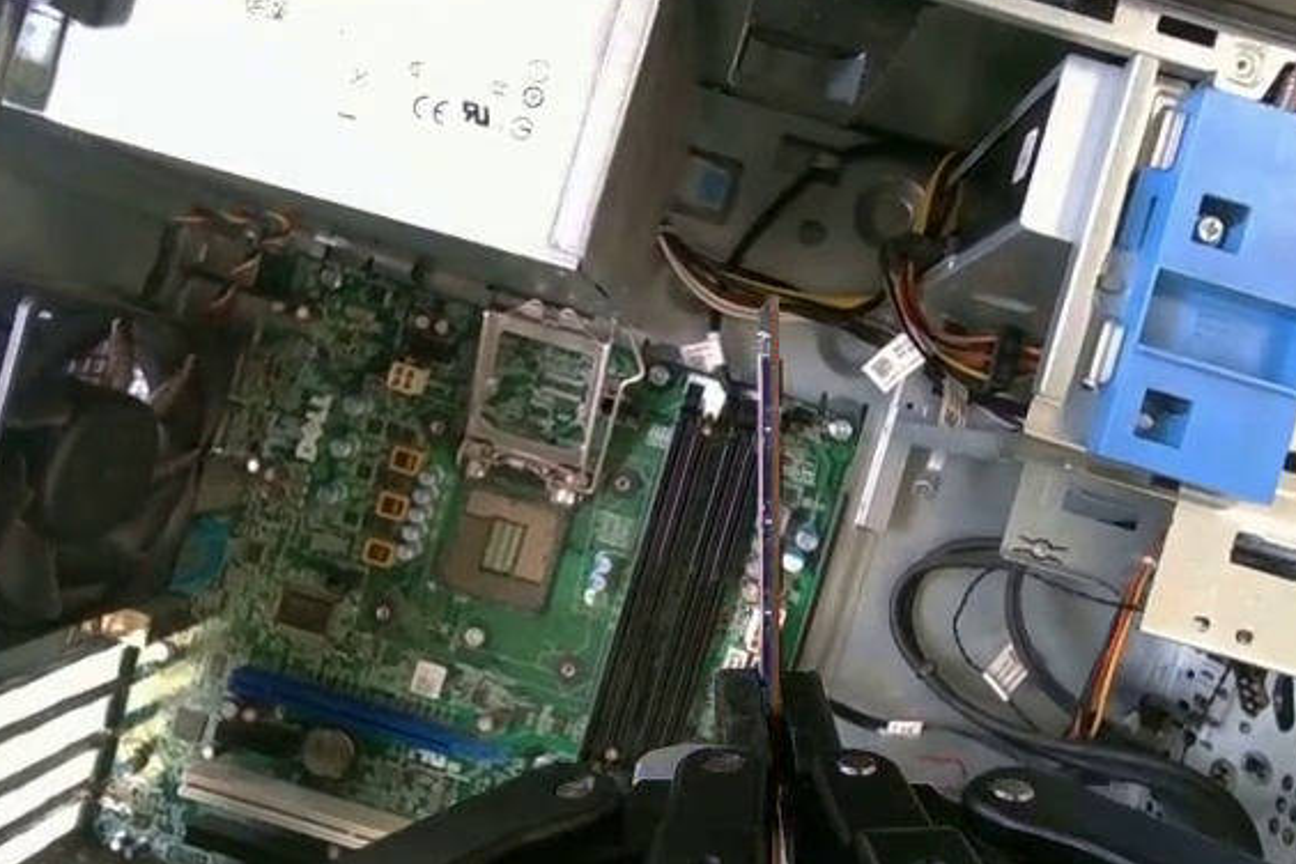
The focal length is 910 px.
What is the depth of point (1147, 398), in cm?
19.9
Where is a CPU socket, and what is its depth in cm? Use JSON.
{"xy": [536, 398], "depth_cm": 34.7}
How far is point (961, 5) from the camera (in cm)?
19.6
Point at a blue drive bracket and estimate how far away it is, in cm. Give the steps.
Pixel: (1223, 297)
Edges: (1162, 476), (1269, 109)
Span in pixels = √((1269 − 1162)² + (476 − 109)²) = 382 px
Physical span ≈ 8.1 cm
Depth = focal length × physical span / span in pixels = 910 × 8.1 / 382 = 19.3 cm
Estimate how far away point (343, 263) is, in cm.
35.5
